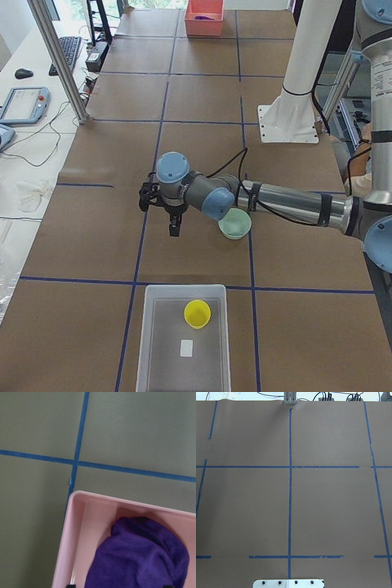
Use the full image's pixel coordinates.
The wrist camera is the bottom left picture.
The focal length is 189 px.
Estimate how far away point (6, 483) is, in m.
0.38
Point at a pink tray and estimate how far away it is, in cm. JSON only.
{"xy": [94, 515], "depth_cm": 36.5}
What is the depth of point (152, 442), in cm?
37.5
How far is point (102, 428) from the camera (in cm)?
38.1
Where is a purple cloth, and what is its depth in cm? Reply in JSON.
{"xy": [143, 555], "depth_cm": 30.9}
